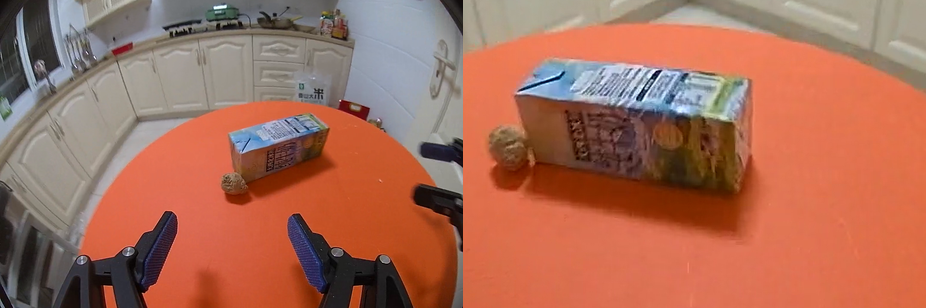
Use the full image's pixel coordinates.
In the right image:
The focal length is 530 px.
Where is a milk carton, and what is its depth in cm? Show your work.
Location: (642, 127)
Opposite edges: (625, 178), (640, 65)
Size in pixels = sqrt((640 - 625)^2 + (178 - 65)^2) = 114 px
Actual size ≈ 5.7 cm
Depth = focal length * actual size / size in pixels = 530 * 5.7 / 114 = 26.5 cm
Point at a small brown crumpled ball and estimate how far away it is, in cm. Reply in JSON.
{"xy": [507, 145], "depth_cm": 26.2}
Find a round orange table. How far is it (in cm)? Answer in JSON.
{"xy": [777, 283], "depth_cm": 21.8}
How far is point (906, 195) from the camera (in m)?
0.255
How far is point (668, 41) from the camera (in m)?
0.368
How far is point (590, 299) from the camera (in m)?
0.213
